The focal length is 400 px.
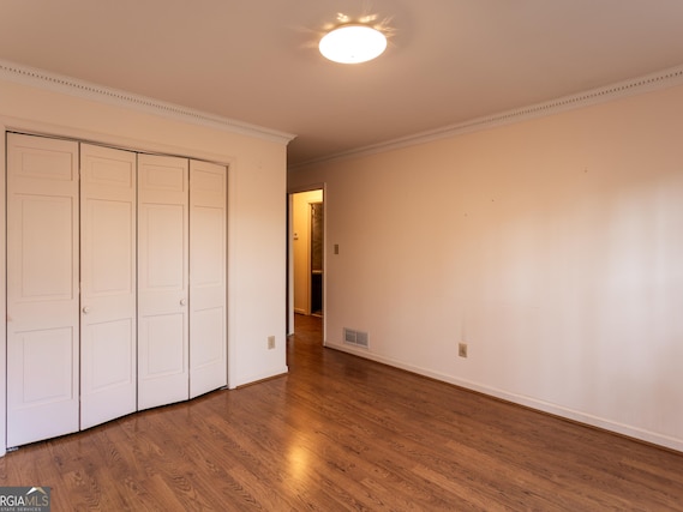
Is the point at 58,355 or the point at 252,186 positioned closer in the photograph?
the point at 58,355

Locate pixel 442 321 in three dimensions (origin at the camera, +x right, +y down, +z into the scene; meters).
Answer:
(0.98, 0.64, 3.84)

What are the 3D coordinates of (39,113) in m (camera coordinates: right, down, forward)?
(-1.94, -0.92, 2.66)

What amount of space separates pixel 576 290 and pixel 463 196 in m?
1.25

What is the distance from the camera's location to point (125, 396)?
309cm

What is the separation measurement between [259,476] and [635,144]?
10.6 ft

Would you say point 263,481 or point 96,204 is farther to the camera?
point 96,204

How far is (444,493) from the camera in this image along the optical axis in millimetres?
2121

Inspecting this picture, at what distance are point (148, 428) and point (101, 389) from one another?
444 millimetres

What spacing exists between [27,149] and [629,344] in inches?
165

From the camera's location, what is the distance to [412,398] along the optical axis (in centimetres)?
344

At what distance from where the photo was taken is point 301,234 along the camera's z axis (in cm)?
736

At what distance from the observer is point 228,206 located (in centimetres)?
365

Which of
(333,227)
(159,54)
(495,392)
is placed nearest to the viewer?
(159,54)

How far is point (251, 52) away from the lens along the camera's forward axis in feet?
7.61

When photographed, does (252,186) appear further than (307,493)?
Yes

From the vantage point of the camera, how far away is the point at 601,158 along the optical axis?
9.17 ft

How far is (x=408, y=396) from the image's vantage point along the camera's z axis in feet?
11.5

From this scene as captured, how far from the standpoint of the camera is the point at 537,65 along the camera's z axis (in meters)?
2.42

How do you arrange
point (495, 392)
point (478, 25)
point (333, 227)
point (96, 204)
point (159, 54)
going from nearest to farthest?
point (478, 25)
point (159, 54)
point (96, 204)
point (495, 392)
point (333, 227)

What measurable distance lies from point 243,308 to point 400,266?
65.0 inches

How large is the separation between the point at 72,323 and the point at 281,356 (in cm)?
187

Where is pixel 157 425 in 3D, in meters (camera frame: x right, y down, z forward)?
(-1.34, 1.24, 2.98)
